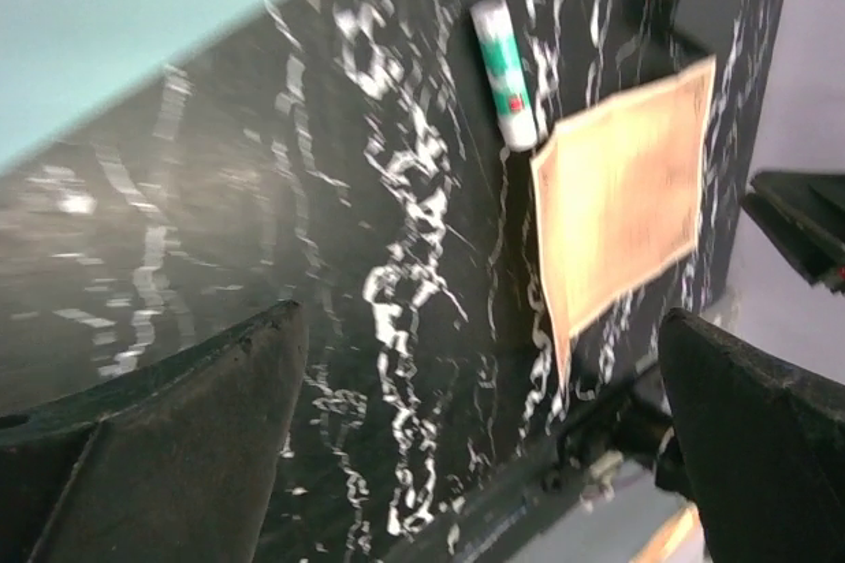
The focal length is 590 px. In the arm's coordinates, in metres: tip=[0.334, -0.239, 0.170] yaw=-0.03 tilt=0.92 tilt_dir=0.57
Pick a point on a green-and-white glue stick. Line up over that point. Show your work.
Green-and-white glue stick: pixel (490, 10)
Going straight down, the gripper lands at: (214, 184)
Error right in the image ≈ 0.151 m
Error up in the image ≈ 0.064 m
Image right, in the arm's axes = (cos(yaw), sin(yaw)) = (cos(-0.03), sin(-0.03)) = (1.000, -0.030)
Image up, in the arm's axes = (-sin(yaw), cos(yaw)) = (0.030, 1.000)
Move = error right * image right + error up * image up = 0.151 * (1.000, -0.030) + 0.064 * (0.030, 1.000) = (0.153, 0.059) m
Goal = tip + move = (0.334, -0.239) + (0.153, 0.059) = (0.487, -0.180) m
Distance to move = sqrt(0.153^2 + 0.059^2) = 0.164 m
Lined up before moving (within 0.02 m)? 0.164 >= 0.02, so no
